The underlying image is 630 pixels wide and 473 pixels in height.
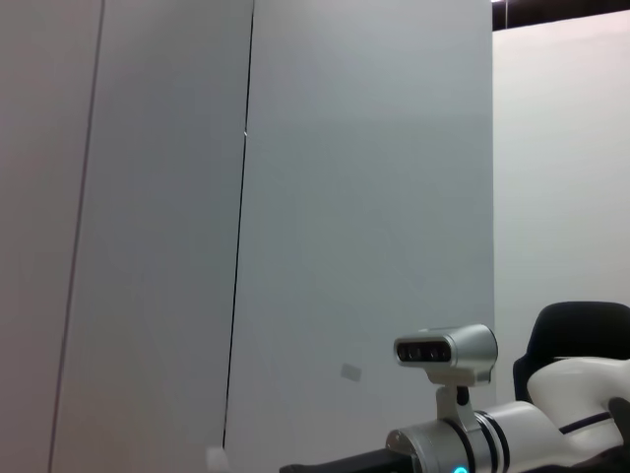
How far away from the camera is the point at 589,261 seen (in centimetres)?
229.0

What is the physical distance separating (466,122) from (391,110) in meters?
0.12

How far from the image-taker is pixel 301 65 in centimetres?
100.2

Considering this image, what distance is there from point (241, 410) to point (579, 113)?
6.454ft

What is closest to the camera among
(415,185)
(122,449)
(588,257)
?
(122,449)

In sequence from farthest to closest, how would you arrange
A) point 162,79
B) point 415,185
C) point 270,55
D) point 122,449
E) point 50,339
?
point 270,55, point 415,185, point 162,79, point 122,449, point 50,339

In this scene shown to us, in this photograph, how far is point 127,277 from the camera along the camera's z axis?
676 millimetres

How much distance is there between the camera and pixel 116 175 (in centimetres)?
66.4

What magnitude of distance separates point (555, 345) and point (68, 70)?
1871 millimetres

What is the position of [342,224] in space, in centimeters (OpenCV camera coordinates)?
(5.4, -2.3, 92.7)

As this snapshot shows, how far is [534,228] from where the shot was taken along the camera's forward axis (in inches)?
92.97

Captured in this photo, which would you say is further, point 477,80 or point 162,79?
point 477,80

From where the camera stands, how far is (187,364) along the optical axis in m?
0.80

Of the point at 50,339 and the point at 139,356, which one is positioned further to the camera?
the point at 139,356

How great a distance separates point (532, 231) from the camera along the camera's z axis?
2365mm

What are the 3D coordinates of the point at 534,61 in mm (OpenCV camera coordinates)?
(914, -715, 2441)

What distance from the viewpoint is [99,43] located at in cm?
64.6

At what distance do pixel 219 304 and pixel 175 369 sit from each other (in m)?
0.16

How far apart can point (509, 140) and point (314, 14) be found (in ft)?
5.32

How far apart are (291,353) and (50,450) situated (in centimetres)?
42.3

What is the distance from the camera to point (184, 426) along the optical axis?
79.1 centimetres

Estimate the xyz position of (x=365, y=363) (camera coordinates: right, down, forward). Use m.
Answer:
(0.085, 0.182, 0.875)

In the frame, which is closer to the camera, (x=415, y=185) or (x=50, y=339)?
(x=50, y=339)
